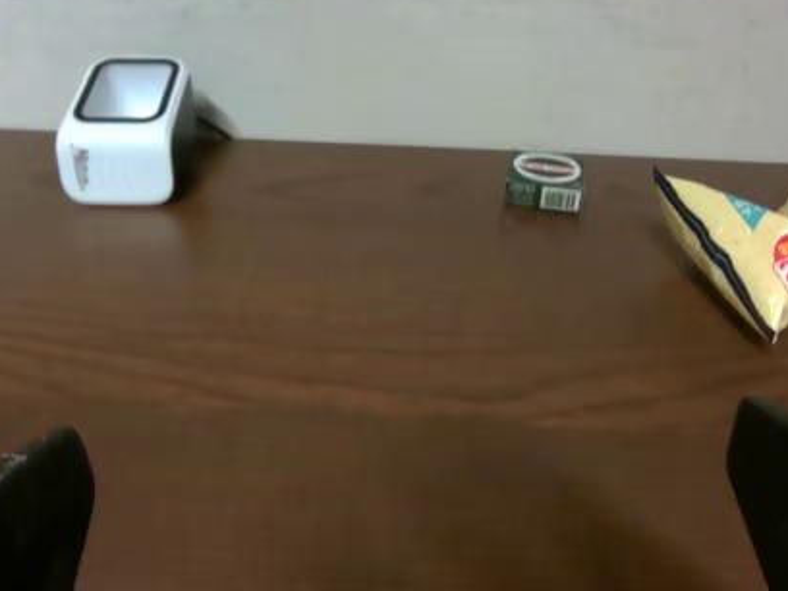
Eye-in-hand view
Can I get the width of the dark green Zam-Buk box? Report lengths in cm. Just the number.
6.0
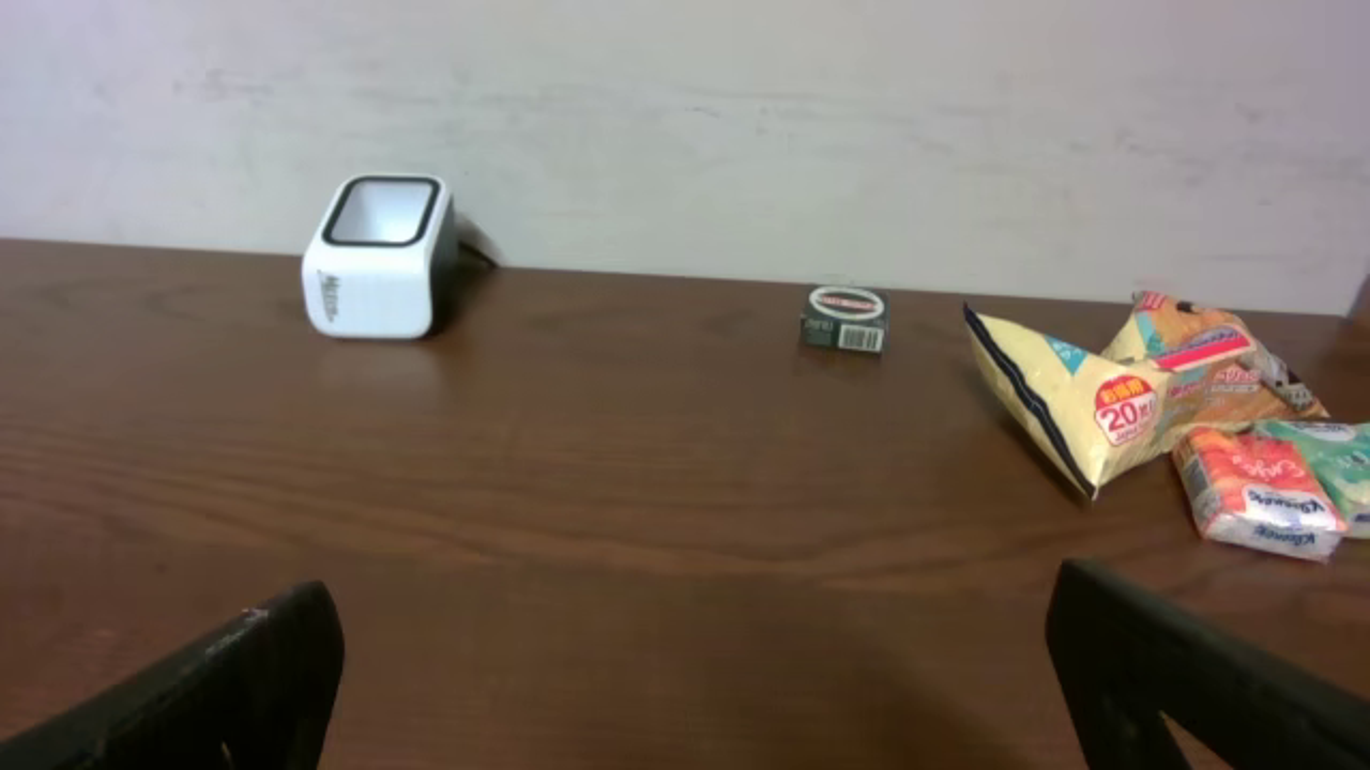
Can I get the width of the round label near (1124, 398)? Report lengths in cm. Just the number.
3.1
